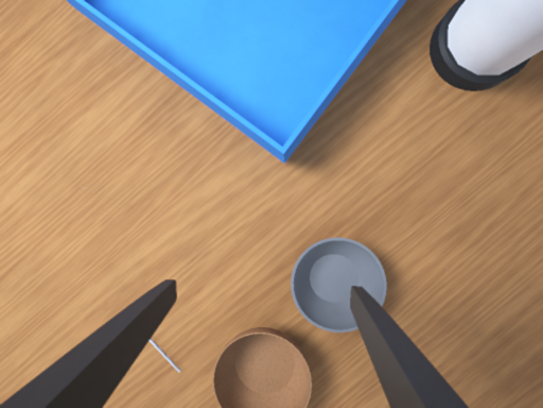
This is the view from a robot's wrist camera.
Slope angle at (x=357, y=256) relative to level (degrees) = 50
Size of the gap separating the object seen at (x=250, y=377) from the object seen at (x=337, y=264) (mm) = 25
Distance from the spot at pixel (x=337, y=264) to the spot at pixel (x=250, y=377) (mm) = 152
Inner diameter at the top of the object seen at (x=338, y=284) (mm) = 85
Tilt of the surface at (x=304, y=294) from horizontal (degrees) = 51
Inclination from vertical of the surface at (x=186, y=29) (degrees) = 90
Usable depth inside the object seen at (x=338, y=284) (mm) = 24
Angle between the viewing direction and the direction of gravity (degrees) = 4
